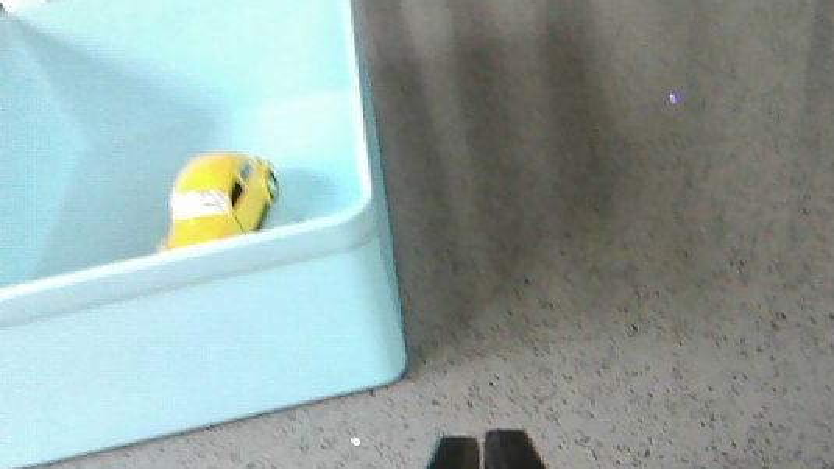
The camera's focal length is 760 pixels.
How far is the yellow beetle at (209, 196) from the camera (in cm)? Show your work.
Physical size: about 6.6 cm
Edges: (170, 205), (276, 183)
Size in pixels = sqrt((276 - 170)^2 + (205 - 183)^2) = 108 px
Depth = focal length * physical size / size in pixels = 760 * 6.6 / 108 = 46.4 cm
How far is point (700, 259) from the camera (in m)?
0.390
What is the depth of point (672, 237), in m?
0.405
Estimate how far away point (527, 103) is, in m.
0.532
